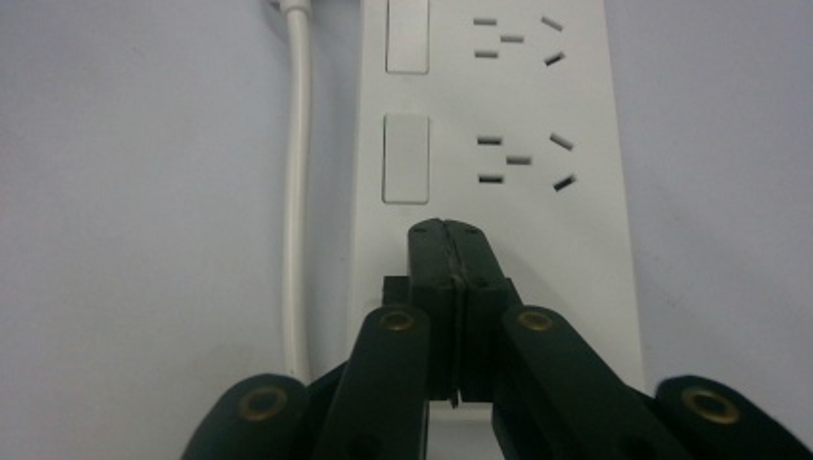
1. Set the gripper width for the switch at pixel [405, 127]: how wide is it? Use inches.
I'd say 0.5 in.
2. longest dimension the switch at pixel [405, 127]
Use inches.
That's around 1.1 in.
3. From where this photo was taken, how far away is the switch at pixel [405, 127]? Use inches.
Close to 5.2 in.
